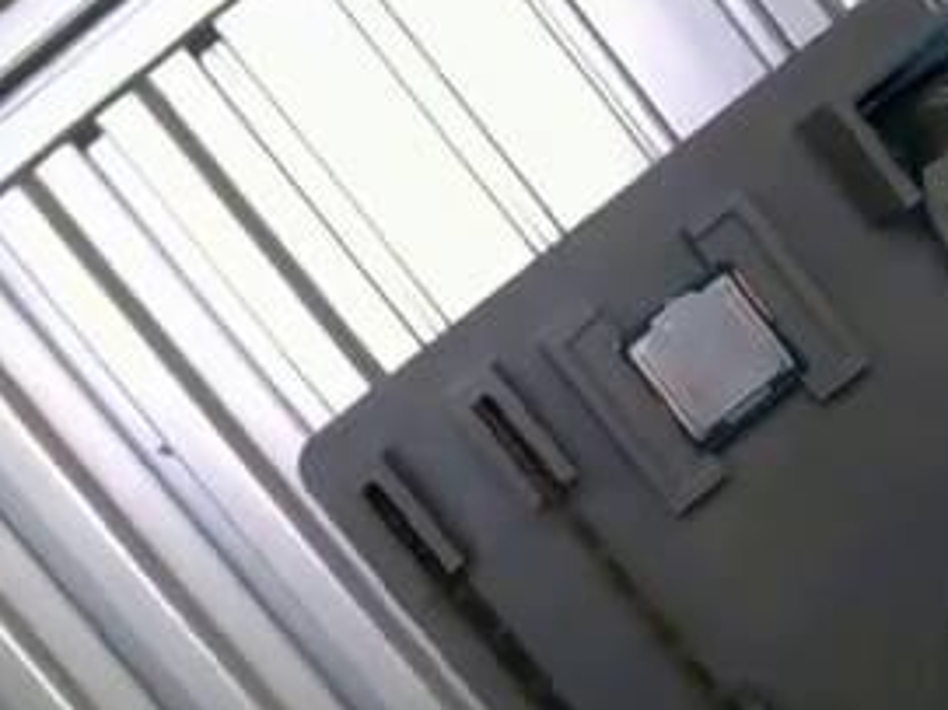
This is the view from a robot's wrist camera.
Hey, how wide's the processor chip at (711, 358) (mm)? Use a full sentence.
The true width of the processor chip at (711, 358) is 32 mm.
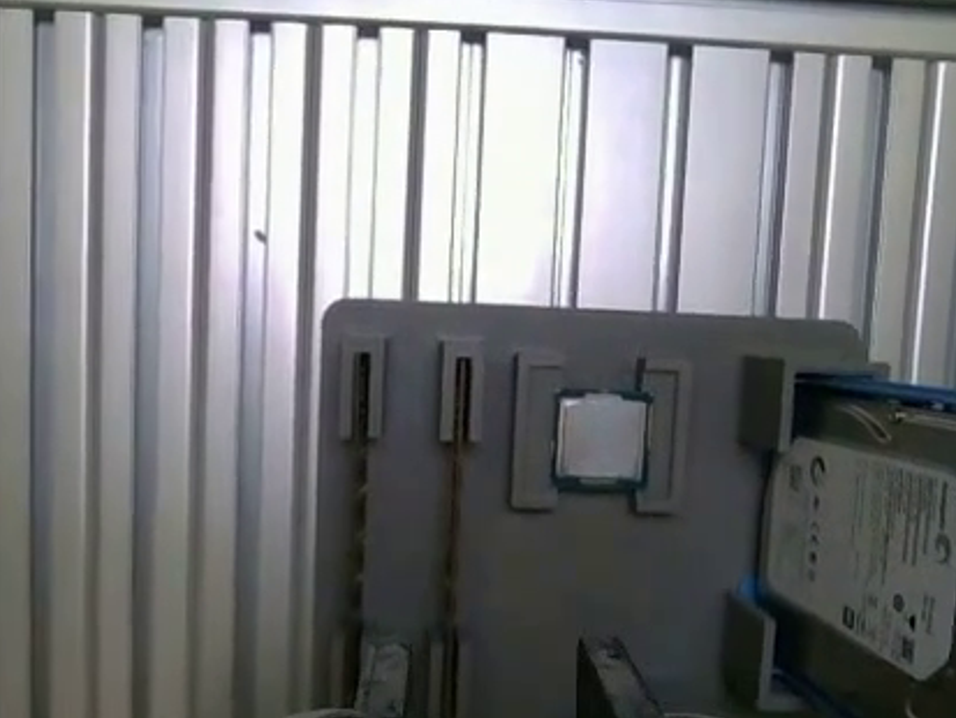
Hey, how wide's the square silver processor at (600, 425) (mm)? Use a full sentence.
The true width of the square silver processor at (600, 425) is 33 mm.
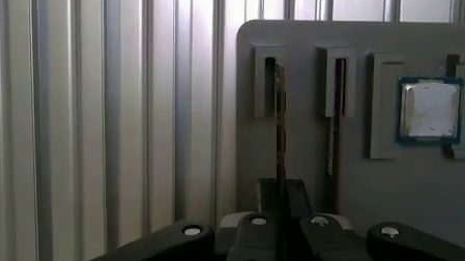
Hey, how wide's the square silver processor chip at (430, 102) (mm)? Use a full sentence.
The true width of the square silver processor chip at (430, 102) is 32 mm.
